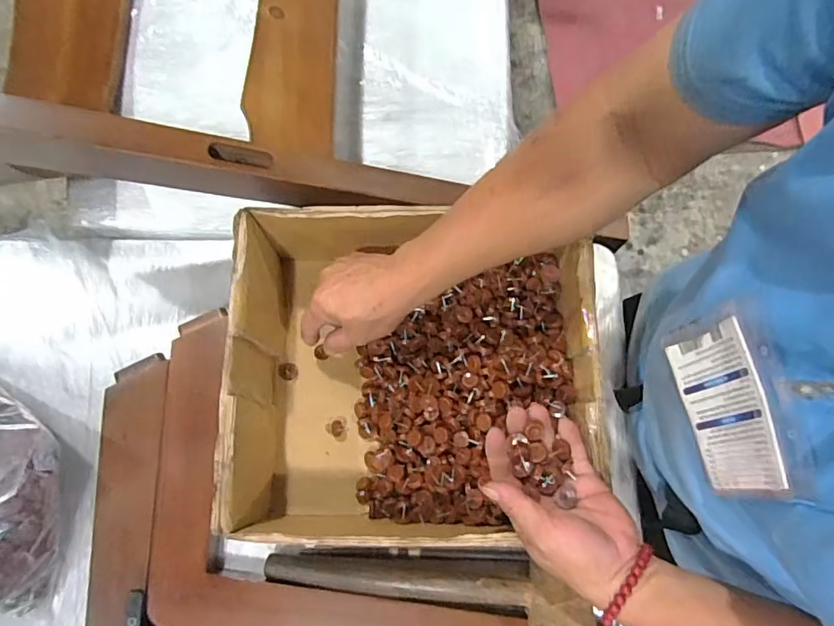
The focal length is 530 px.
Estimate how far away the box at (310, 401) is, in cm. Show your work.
Edges: (220, 397), (611, 399)
Real size ≈ 37.0 cm
Apparent size = sqrt((611 - 220)^2 + (399 - 397)^2) = 391 px
Distance = focal length * real size / apparent size = 530 * 37.0 / 391 = 50.2 cm
